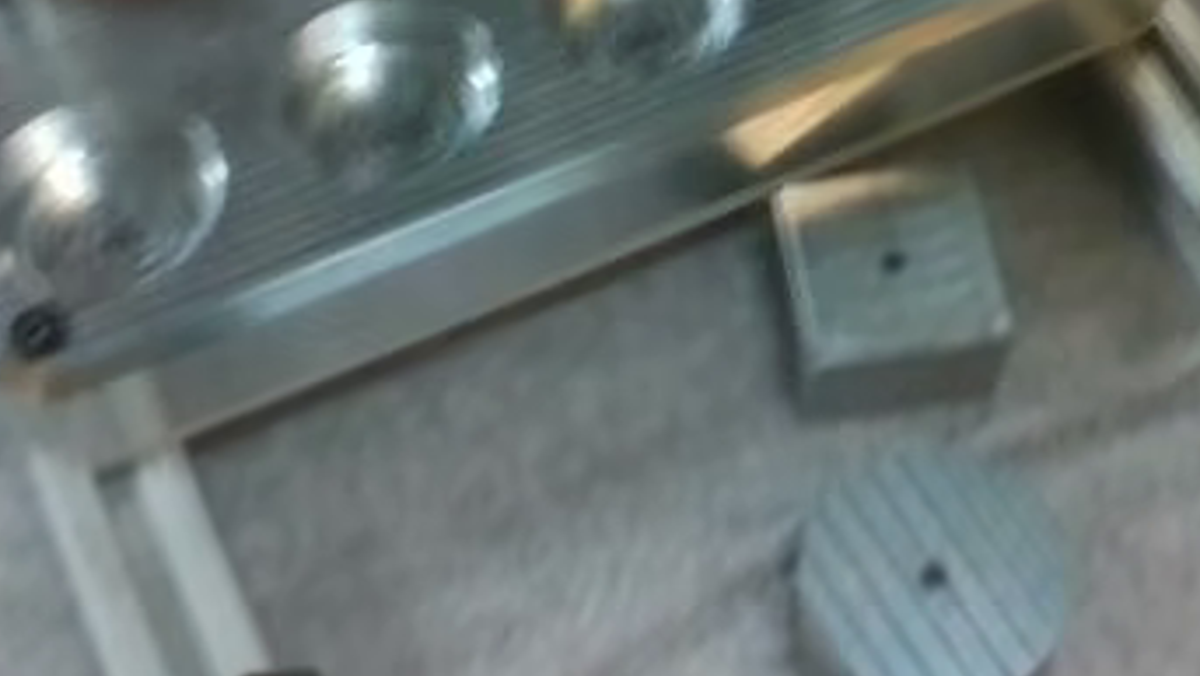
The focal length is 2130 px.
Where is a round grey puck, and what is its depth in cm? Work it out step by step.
Position in the image: (928, 572)
Opposite edges: (795, 597), (1065, 597)
Apparent size = 1065 - 795 = 270 px
Physical size ≈ 4.8 cm
Depth = focal length × physical size / apparent size = 2130 × 4.8 / 270 = 37.9 cm
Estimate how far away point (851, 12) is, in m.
0.408
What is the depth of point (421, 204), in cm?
38.1
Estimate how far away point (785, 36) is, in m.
0.404
